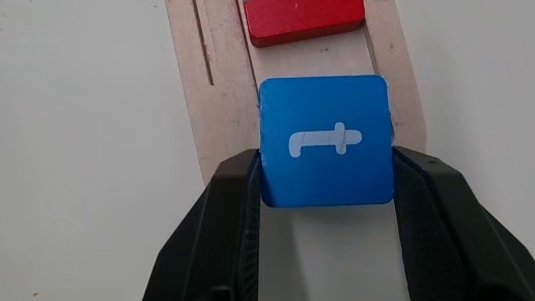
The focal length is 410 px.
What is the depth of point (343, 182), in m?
0.09
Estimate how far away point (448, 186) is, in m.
0.07
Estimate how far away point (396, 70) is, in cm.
11.4
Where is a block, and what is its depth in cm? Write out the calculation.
Location: (327, 152)
Edge pixels: (261, 143), (391, 139)
Size in the image = √((391 - 261)² + (143 - 139)²) = 130 px
Real size ≈ 2.9 cm
Distance from the camera = focal length · real size / size in the image = 410 · 2.9 / 130 = 9.1 cm
